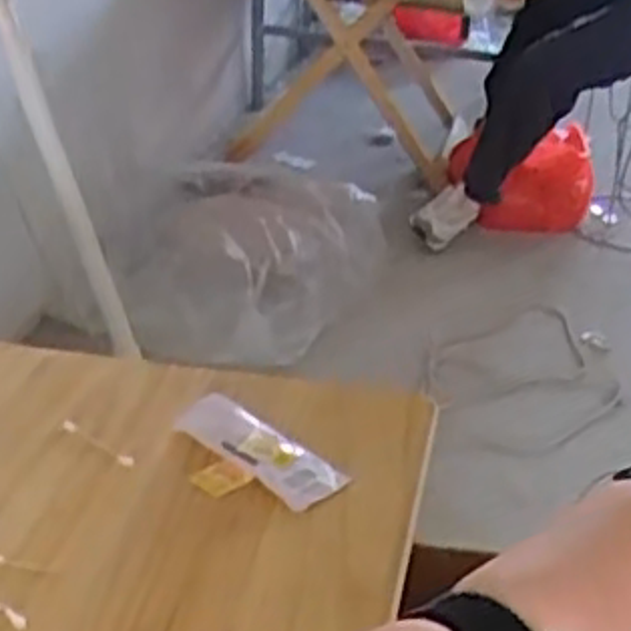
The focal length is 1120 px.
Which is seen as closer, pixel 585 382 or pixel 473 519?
pixel 473 519

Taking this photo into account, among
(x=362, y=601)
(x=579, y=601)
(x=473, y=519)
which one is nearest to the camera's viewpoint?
(x=579, y=601)

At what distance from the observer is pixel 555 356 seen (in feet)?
6.49

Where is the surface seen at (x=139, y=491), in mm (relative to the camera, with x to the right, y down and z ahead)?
(-116, 117, 744)

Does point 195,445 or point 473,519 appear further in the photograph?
point 473,519

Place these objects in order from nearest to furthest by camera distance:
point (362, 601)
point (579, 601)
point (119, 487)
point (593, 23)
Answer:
point (579, 601) → point (362, 601) → point (119, 487) → point (593, 23)

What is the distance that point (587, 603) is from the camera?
34.0 cm

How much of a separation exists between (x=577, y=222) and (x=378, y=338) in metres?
0.85

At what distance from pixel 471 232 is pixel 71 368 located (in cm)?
177.0

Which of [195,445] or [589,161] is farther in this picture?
[589,161]

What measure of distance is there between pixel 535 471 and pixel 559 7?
997 millimetres

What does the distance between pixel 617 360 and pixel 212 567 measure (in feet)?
4.68

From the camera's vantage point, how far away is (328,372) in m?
1.90

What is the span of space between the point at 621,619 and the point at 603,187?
7.765 ft

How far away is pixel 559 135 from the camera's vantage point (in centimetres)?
246.1

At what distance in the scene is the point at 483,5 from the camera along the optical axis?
7.632 feet

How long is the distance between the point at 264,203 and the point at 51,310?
44.9 centimetres

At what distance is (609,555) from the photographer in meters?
0.35

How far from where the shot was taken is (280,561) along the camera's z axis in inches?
26.98

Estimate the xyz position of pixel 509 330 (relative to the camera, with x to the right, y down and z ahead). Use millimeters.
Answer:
(357, 28, 2039)

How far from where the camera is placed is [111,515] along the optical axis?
28.41 inches

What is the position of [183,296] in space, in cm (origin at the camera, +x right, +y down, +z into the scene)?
(-22.7, -3.1, 197.5)

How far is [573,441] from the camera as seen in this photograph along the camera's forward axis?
5.956 ft
